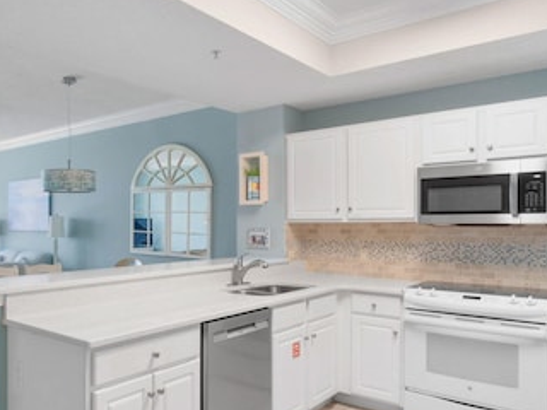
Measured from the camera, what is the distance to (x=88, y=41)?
2677 millimetres

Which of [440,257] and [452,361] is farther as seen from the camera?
[440,257]

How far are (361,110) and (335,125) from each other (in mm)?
244

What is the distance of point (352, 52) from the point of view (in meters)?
3.62

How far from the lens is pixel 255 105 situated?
438cm

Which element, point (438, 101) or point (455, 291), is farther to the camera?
point (438, 101)

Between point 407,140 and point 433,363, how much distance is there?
5.06 feet

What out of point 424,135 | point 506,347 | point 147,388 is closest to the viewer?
point 147,388

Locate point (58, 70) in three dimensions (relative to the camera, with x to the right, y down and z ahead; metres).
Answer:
(-2.04, -1.29, 4.36)

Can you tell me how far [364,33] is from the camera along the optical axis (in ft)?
11.7

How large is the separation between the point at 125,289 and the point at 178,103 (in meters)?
3.47

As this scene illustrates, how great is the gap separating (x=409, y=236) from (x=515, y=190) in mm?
927

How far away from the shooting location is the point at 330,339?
11.7ft

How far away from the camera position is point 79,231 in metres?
6.75

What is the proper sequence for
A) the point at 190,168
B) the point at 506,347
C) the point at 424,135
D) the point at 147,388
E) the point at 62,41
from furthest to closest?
the point at 190,168, the point at 424,135, the point at 506,347, the point at 62,41, the point at 147,388

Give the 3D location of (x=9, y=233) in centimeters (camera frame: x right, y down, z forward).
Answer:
(-464, 49, 782)

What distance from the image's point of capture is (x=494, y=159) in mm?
3543

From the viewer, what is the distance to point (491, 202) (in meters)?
3.49

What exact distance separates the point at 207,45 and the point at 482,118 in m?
1.90

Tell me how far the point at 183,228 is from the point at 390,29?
10.4 feet

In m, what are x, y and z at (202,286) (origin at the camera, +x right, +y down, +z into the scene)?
(-0.51, 0.57, 3.36)

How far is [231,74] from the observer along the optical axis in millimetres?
3448

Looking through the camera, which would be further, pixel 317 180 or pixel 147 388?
pixel 317 180
